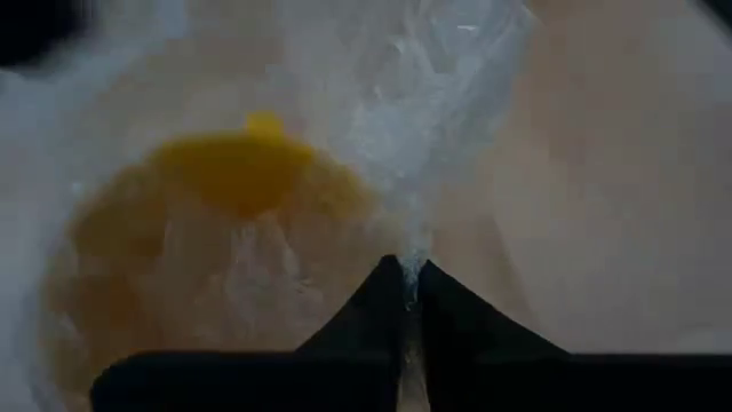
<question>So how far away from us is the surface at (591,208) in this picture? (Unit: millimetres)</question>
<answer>184 millimetres</answer>
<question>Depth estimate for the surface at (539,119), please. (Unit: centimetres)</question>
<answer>20.8 centimetres</answer>
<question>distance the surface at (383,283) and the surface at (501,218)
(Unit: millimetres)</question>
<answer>125 millimetres</answer>
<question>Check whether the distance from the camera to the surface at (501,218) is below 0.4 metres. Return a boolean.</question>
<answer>True</answer>
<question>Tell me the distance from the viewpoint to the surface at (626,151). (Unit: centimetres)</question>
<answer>19.1 centimetres</answer>
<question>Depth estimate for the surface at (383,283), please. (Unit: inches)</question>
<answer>3.4 inches</answer>
